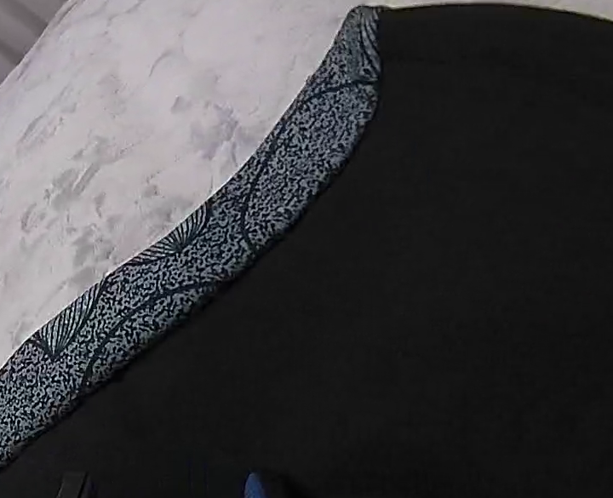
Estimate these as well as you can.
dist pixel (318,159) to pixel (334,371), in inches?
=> Looks like 2.5 inches.
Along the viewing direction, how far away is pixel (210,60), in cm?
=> It's about 28.8 centimeters away.
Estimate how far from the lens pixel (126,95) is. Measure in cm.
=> About 33.4 centimeters from the camera.
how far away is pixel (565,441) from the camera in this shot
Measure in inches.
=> 3.3 inches from the camera.
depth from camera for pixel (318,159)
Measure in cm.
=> I'd estimate 15.0 centimeters.
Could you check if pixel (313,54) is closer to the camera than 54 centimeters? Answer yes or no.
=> Yes
